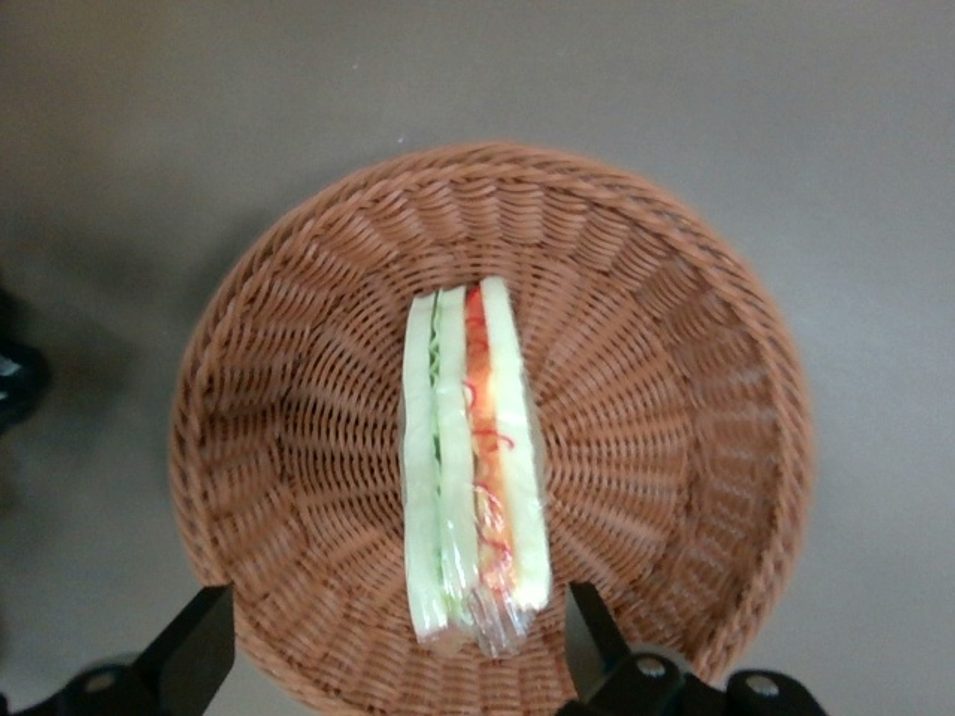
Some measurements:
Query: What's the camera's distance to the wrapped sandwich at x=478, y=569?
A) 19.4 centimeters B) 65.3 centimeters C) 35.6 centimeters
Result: A) 19.4 centimeters
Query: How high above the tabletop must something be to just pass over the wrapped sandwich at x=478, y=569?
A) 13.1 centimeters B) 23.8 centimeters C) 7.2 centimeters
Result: A) 13.1 centimeters
